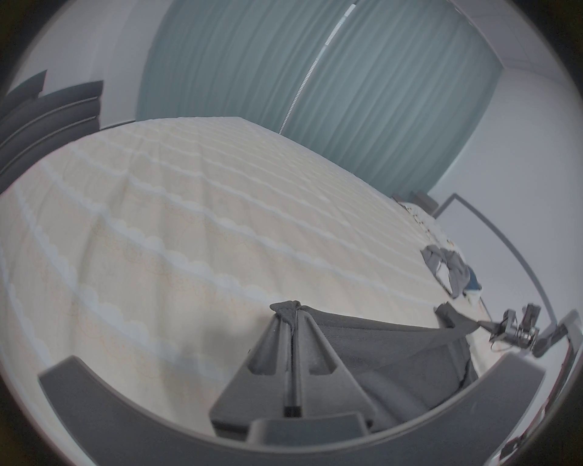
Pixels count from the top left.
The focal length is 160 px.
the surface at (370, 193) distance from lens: 861 millimetres
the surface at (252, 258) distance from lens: 178 millimetres
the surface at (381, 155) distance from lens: 1251 millimetres
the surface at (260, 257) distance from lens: 185 millimetres
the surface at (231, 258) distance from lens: 166 millimetres
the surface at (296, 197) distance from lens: 346 millimetres
